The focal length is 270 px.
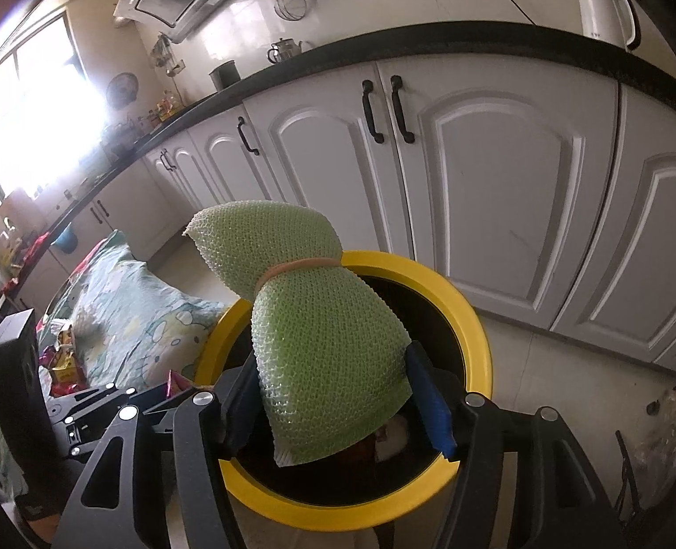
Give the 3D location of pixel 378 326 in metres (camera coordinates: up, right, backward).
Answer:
(-0.021, 0.016, -0.105)

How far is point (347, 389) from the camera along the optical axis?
9.0 cm

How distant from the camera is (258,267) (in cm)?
10.9

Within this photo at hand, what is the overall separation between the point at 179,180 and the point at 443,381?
147.4cm

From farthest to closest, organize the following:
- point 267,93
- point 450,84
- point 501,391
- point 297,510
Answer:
1. point 501,391
2. point 267,93
3. point 450,84
4. point 297,510

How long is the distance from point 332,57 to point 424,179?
0.29m

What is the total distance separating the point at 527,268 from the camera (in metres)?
0.46

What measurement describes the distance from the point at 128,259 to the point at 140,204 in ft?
4.21

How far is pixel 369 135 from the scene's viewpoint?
47.3cm

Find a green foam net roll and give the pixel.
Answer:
(324, 342)

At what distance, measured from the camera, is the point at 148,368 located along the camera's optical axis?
0.671 feet

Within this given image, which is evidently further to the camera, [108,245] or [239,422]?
[108,245]

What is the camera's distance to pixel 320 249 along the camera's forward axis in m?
0.13

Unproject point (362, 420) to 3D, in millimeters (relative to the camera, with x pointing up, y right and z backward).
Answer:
(-56, 9, -93)

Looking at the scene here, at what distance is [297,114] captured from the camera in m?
0.52

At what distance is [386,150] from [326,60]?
21.2 centimetres

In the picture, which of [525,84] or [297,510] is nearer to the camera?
[297,510]

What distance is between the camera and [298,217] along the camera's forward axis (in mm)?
129
